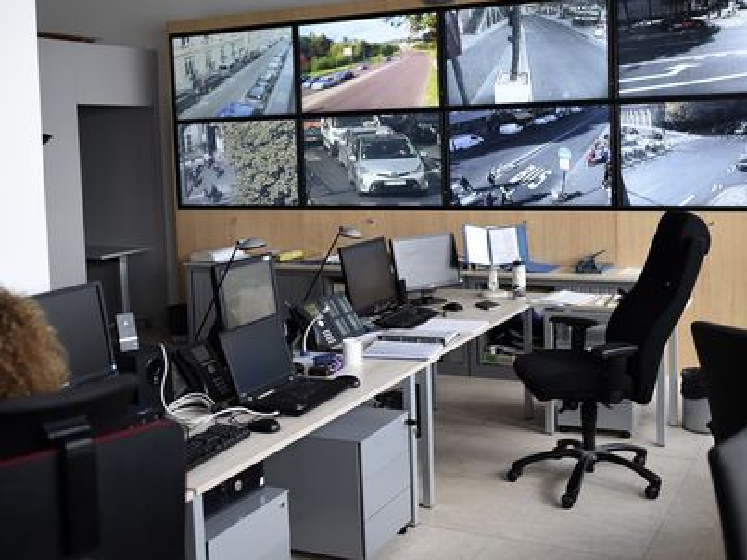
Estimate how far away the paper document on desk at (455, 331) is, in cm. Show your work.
Edges: (415, 328), (484, 332)
Physical size ≈ 32.3 cm
Apparent size = √((484 - 415)² + (332 - 328)²) = 69 px
Focal length ≈ 940 px
Depth = focal length · physical size / apparent size = 940 · 32.3 / 69 = 440.0 cm
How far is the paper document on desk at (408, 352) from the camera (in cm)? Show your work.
Edges: (364, 349), (442, 353)
Physical size ≈ 32.3 cm
Apparent size = √((442 - 364)² + (353 - 349)²) = 78 px
Depth = focal length · physical size / apparent size = 940 · 32.3 / 78 = 389.3 cm
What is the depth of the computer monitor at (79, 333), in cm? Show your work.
Edges: (65, 286), (92, 380)
Physical size ≈ 31.1 cm
Apparent size = √((92 - 65)² + (380 - 286)²) = 98 px
Depth = focal length · physical size / apparent size = 940 · 31.1 / 98 = 298.3 cm
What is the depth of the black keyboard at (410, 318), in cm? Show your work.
Edges: (379, 316), (437, 315)
Physical size ≈ 27.9 cm
Apparent size = √((437 - 379)² + (316 - 315)²) = 58 px
Depth = focal length · physical size / apparent size = 940 · 27.9 / 58 = 452.2 cm
